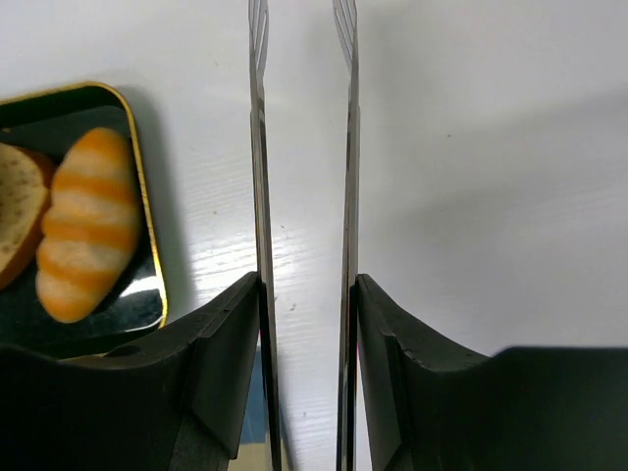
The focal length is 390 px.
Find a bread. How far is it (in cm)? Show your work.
Pixel: (92, 223)
Edges: (68, 322), (114, 132)
Span in the image = √((114 − 68)² + (322 − 132)²) = 195 px
Actual span ≈ 12.9 cm
Distance = focal length × actual span ÷ span in the image = 390 × 12.9 ÷ 195 = 25.8 cm
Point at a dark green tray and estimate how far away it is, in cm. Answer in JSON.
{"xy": [44, 122], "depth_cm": 27.4}
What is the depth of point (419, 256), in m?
0.258
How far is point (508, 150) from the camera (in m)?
0.252
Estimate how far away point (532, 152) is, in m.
0.250
